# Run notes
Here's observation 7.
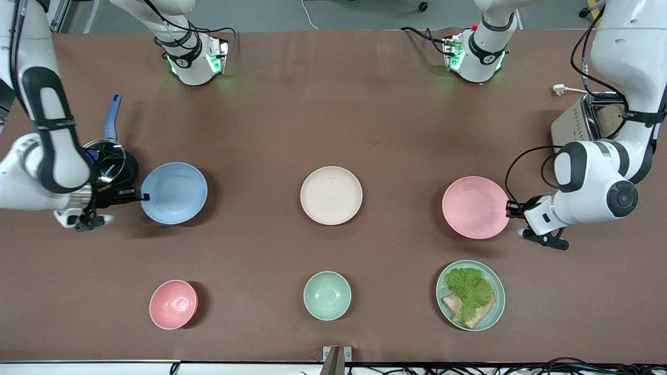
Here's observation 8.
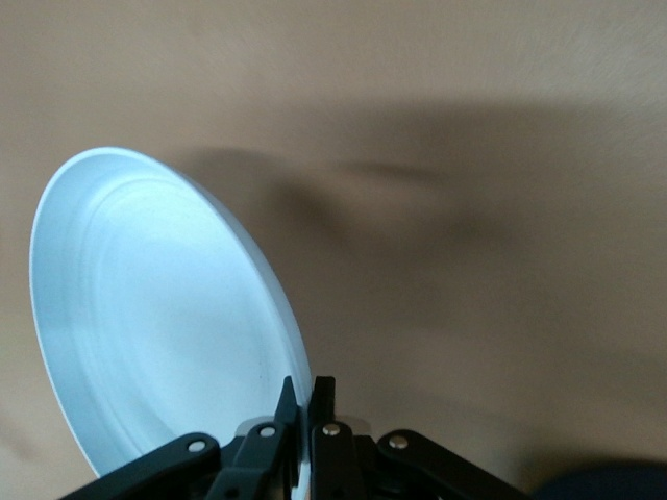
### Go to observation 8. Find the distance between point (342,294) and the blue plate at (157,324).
10.8 centimetres

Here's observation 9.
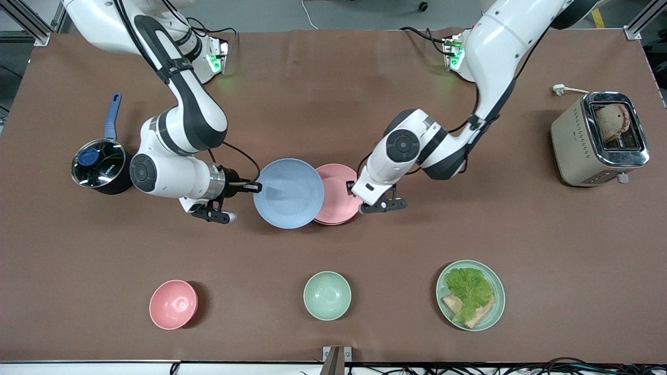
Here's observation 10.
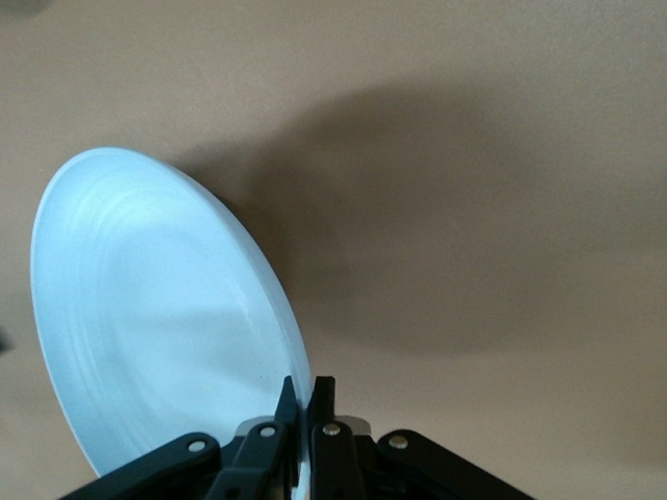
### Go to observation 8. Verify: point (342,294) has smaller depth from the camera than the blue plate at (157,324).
no

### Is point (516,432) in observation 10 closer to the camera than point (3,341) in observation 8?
yes

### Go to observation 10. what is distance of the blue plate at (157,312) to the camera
21.2 centimetres

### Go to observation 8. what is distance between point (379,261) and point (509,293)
7.3 centimetres

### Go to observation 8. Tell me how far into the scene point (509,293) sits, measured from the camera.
21.1 centimetres

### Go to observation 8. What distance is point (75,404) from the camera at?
23.1 centimetres

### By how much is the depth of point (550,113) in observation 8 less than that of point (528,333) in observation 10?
10.7 centimetres

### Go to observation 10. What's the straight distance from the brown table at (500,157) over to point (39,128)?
37.4 centimetres

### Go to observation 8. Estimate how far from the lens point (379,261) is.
23.8 centimetres

